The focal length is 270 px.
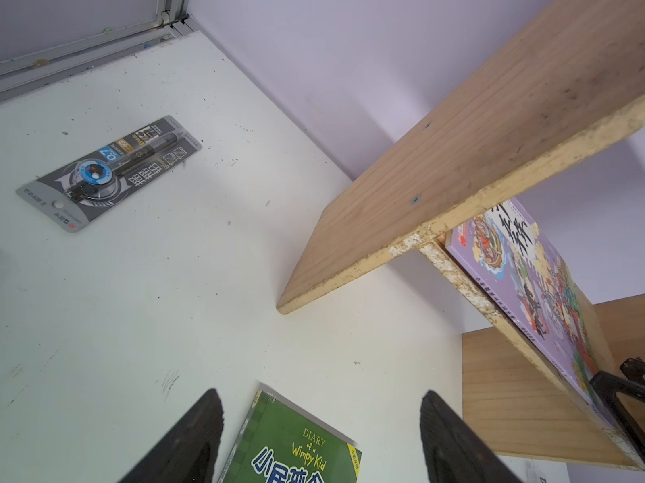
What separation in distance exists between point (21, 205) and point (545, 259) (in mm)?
546

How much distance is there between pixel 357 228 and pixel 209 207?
18.9cm

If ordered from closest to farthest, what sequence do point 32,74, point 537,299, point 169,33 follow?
1. point 537,299
2. point 32,74
3. point 169,33

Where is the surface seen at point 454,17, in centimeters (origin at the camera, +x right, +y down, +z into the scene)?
(17.9, -28.5, 37.4)

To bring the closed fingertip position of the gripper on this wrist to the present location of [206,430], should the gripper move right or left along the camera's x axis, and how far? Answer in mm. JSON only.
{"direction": "left", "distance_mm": 34}

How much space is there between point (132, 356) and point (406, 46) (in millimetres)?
502

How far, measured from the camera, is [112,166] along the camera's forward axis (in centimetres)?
28.9

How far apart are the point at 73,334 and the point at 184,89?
328 millimetres

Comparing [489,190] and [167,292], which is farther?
[167,292]

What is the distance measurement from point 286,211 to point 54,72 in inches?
11.81

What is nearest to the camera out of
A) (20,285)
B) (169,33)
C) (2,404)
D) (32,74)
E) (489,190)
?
(489,190)

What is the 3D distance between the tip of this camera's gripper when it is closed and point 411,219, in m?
0.143

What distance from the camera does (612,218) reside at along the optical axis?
479 mm

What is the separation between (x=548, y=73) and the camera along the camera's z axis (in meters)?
0.172

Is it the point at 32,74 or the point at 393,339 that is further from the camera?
the point at 393,339

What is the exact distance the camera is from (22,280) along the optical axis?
0.216 m

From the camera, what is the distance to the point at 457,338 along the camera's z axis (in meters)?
0.559

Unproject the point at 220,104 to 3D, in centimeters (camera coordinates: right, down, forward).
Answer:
(-15.9, -19.9, 42.4)

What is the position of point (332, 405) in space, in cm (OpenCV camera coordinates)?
(1.3, 19.2, 33.3)

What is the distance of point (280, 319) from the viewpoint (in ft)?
1.109

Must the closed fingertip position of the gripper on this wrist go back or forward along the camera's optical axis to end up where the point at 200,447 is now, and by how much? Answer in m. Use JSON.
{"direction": "back", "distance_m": 0.019}

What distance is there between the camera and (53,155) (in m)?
0.266

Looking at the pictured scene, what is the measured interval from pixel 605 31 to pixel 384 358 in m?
0.389

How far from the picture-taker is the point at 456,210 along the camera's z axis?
0.169 meters

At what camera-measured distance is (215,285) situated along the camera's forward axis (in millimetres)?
307

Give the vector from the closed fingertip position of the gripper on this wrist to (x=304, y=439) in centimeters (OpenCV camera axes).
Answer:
(-1.9, 14.8, 19.3)

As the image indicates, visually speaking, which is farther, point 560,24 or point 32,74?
point 32,74
